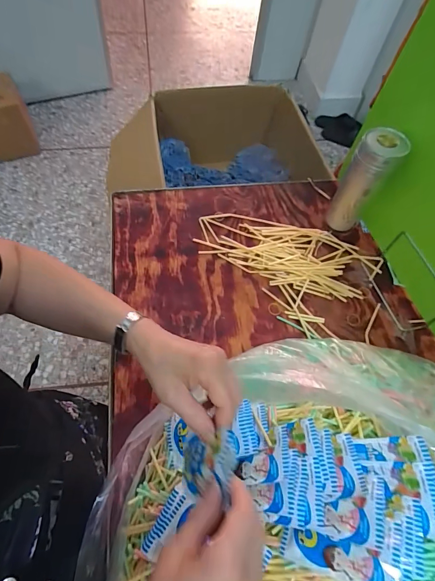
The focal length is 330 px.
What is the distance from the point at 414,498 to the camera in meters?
0.339

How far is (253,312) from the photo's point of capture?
570 mm

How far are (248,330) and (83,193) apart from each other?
135.4cm

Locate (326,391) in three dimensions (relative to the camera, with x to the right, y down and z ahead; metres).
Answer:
(0.123, 0.115, 0.387)

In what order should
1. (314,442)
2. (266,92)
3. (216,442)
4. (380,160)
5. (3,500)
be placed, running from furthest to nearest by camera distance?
(266,92), (380,160), (314,442), (216,442), (3,500)

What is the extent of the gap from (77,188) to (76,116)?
2.024ft

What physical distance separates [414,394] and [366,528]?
0.578ft

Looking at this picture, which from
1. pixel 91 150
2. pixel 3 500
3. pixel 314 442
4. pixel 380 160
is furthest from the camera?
pixel 91 150

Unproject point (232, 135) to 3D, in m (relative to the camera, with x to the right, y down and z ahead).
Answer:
(0.050, -0.529, 1.148)

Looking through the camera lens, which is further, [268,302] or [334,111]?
[334,111]

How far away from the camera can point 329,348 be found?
0.482m

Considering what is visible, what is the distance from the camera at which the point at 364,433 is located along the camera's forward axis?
0.401 metres

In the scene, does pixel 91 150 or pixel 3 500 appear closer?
pixel 3 500

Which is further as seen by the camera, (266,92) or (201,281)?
(266,92)

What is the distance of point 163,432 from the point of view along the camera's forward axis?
449mm

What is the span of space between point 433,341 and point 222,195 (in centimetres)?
46.3

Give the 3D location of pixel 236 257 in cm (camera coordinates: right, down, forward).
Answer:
(3.4, -6.2, 62.2)

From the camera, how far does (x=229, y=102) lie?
105.5cm

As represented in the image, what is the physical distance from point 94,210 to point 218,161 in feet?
2.037

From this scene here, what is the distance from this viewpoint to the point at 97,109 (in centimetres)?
189.0

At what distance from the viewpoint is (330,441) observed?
378mm

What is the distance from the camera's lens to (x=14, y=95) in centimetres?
149.6

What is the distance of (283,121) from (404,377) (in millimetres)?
899
